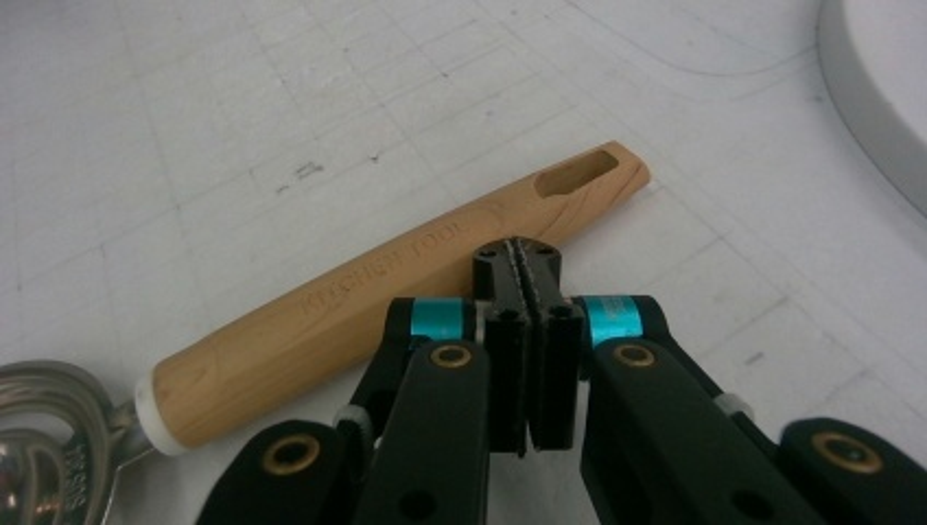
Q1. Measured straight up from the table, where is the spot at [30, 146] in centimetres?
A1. 0.0

